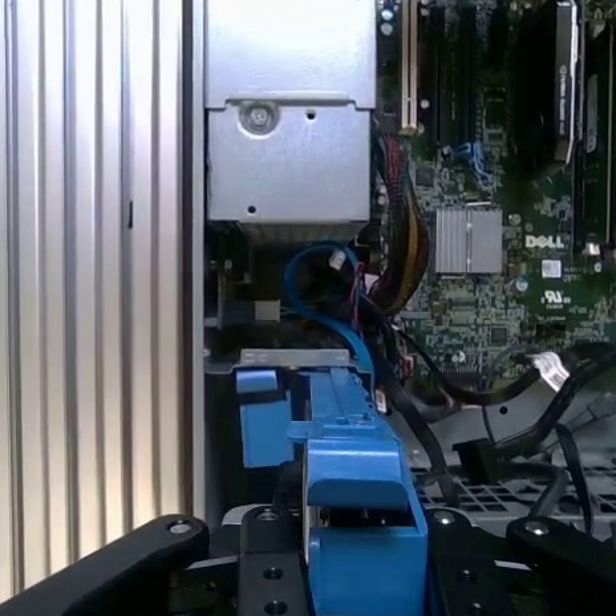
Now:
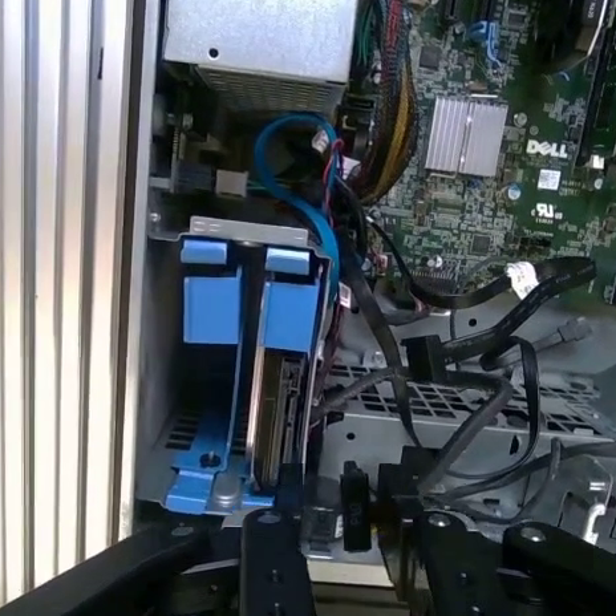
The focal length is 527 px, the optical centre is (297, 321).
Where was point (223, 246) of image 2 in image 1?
[273, 373]
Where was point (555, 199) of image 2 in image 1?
[561, 286]
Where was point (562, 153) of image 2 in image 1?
[558, 244]
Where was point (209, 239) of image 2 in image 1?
[259, 369]
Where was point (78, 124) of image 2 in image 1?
[114, 269]
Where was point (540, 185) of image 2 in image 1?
[545, 274]
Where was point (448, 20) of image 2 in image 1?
[435, 145]
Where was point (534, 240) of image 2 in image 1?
[548, 326]
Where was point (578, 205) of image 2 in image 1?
[583, 288]
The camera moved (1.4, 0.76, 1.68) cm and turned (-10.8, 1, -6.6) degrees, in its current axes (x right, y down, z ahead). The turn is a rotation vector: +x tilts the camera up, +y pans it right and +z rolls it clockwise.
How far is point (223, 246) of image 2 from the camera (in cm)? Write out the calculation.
Match in image 1: (273, 373)
Lens distortion: small
Corrected for the turn = (273, 373) rotated by (10.8, -1, 6.6) degrees = (264, 270)
Shift in x = 264 − 223 = 41 px
Pixels from centre = 264 − 297 = -33 px
Depth = (focal length × move right − pixels from centre × move ahead) ÷ shift = (527 × 1.4 − (-33) × 1.68) ÷ 41 = (737.8 − (-55.44)) ÷ 41 = 793.24 ÷ 41 = 19.3 cm
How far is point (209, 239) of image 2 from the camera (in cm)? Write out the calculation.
Match in image 1: (259, 369)
Lens distortion: small
Corrected for the turn = (259, 369) rotated by (10.8, -1, 6.6) degrees = (250, 264)
Shift in x = 250 − 209 = 41 px
Pixels from centre = 250 − 297 = -47 px
Depth = (focal length × move right − pixels from centre × move ahead) ÷ shift = (527 × 1.4 − (-47) × 1.68) ÷ 41 = (737.8 − (-78.96)) ÷ 41 = 816.76 ÷ 41 = 19.9 cm
